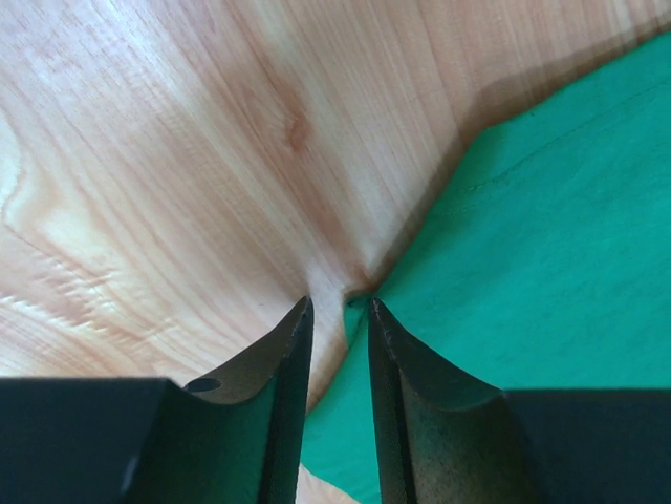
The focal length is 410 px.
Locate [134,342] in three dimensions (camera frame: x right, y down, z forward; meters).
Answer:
(-0.075, 0.031, 0.146)

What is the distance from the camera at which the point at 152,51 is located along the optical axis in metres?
0.096

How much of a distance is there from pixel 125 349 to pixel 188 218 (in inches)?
2.37

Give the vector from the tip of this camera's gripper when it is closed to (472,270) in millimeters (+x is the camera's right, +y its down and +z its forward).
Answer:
(50, -15, 6)

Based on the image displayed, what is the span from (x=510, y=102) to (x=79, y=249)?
0.446 ft

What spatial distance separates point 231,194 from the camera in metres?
0.121

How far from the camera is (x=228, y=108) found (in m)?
0.107

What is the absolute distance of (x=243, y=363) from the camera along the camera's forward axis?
3.42 inches

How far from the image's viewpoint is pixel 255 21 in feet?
0.317

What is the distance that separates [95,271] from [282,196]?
6.3 cm

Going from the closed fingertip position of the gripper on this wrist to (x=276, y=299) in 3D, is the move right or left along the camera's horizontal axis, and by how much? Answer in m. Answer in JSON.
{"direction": "left", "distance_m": 0.023}

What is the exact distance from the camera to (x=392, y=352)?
9.4 cm

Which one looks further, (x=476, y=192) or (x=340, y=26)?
(x=476, y=192)

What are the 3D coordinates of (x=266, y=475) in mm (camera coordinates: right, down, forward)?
(-12, 35, 64)

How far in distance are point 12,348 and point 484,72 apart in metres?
0.175

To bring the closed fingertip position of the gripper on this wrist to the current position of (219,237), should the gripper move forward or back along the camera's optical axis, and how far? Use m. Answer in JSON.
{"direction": "back", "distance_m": 0.021}

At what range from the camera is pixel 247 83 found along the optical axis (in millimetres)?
104

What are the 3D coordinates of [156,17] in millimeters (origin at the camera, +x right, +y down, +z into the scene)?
(-42, -54, 92)

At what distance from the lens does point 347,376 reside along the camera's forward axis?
0.177 meters

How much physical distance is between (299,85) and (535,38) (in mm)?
67

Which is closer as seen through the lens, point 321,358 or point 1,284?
point 1,284

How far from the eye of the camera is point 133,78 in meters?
0.098

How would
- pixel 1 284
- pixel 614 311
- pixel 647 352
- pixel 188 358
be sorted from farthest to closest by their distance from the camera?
pixel 647 352 > pixel 614 311 > pixel 188 358 > pixel 1 284

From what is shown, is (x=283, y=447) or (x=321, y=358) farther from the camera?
(x=321, y=358)

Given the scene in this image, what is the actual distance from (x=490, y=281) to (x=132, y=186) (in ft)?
0.422

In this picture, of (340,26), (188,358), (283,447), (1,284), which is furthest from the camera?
(188,358)

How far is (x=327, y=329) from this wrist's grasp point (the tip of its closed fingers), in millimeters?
15
